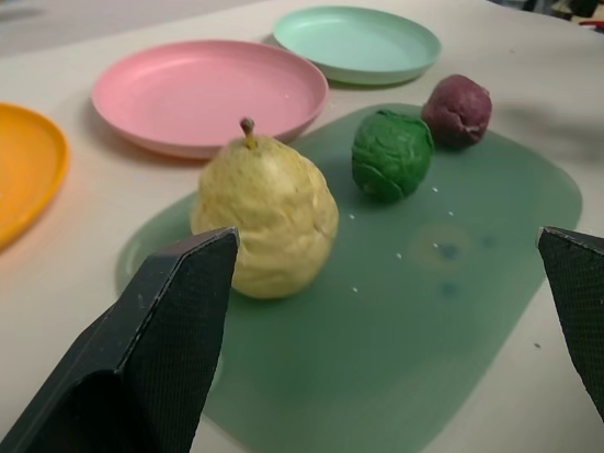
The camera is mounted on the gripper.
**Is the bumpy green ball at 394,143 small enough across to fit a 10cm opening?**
yes

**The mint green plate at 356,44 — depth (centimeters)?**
roughly 51.5cm

